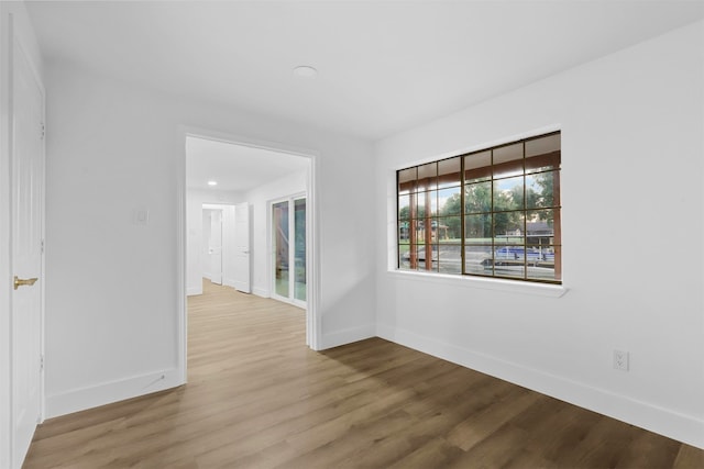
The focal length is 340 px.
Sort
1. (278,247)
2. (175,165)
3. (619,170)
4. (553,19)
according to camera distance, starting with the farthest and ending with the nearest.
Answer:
(278,247)
(175,165)
(619,170)
(553,19)

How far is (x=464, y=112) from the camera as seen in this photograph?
3293 millimetres

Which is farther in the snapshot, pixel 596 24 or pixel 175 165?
pixel 175 165

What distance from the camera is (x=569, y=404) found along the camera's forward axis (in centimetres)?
251

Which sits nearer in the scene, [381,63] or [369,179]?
[381,63]

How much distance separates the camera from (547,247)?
9.61 ft

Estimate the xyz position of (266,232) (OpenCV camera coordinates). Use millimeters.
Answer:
(-1790, -46, 7195)

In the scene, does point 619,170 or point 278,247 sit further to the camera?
point 278,247

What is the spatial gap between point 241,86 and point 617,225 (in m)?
2.98

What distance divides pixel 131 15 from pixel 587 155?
3.07 m

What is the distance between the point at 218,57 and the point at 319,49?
2.33 feet

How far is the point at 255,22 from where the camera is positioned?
199 centimetres

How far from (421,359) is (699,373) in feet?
6.57

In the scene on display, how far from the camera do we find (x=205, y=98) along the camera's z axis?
9.82ft

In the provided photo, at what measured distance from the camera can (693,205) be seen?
2047 millimetres

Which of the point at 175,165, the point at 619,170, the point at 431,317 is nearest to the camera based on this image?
the point at 619,170

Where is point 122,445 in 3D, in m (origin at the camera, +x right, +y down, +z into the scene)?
(-1.37, 1.26, 2.05)

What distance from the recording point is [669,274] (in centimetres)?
214

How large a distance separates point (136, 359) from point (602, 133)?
12.7 ft

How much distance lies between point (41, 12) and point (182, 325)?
225 cm

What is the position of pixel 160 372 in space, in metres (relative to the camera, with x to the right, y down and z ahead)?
(-1.56, 1.13, 2.79)

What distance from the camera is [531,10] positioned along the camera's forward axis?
1.90 meters

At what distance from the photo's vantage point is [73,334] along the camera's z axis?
247 cm
